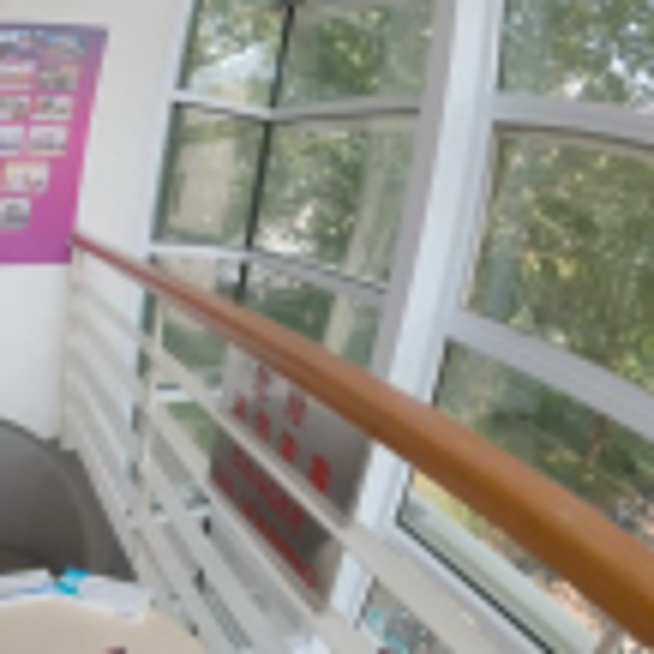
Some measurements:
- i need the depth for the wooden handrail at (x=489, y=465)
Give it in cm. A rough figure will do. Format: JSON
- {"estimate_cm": 48}
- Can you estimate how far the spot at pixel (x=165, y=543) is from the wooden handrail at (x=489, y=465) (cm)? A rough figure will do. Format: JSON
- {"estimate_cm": 110}
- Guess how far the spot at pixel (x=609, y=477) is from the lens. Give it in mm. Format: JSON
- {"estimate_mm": 1347}
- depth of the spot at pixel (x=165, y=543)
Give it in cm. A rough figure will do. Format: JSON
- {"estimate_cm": 129}
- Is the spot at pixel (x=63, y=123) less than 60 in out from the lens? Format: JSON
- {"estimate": false}
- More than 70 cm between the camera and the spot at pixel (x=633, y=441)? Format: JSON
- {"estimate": true}
